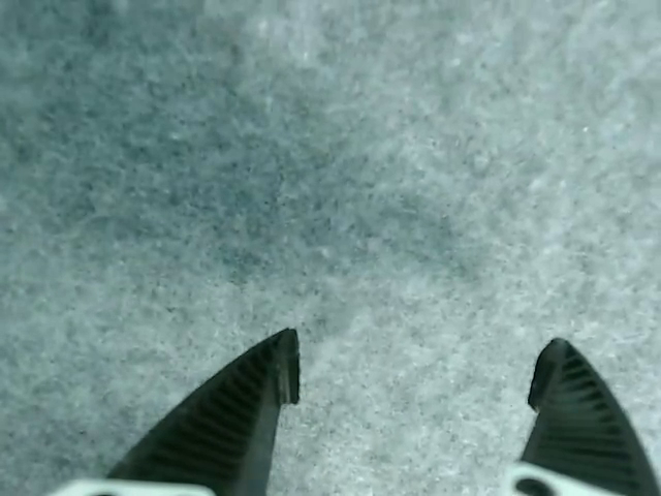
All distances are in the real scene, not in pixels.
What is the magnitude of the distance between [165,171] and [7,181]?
0.045 meters

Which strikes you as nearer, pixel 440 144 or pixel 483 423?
pixel 440 144

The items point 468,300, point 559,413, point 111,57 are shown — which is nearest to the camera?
point 559,413

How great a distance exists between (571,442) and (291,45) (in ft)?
0.378

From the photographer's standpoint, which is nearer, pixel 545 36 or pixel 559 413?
pixel 559 413

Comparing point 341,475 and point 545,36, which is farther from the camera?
point 341,475

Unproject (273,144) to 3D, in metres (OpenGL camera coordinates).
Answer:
(-0.020, 0.030, -0.134)

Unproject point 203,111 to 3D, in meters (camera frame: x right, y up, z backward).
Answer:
(-0.039, 0.039, -0.131)

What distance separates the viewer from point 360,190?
13.8 centimetres

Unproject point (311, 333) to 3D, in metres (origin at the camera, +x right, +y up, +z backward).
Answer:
(-0.010, -0.027, -0.147)

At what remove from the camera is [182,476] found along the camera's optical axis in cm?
7.8

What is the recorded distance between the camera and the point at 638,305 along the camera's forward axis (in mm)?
151

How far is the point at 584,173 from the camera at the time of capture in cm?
14.1

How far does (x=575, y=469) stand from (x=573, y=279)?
83 millimetres

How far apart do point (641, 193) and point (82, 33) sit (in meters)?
0.168

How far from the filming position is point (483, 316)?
14.9 centimetres

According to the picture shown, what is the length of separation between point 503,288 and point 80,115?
5.31 inches

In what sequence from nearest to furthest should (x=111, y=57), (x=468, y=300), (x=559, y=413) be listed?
(x=559, y=413)
(x=111, y=57)
(x=468, y=300)

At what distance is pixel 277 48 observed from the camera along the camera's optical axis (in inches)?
5.07

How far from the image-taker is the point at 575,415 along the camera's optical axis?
9.0 centimetres

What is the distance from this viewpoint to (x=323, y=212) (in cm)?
13.9

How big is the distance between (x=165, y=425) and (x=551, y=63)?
0.135m

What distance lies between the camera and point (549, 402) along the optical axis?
3.70 inches
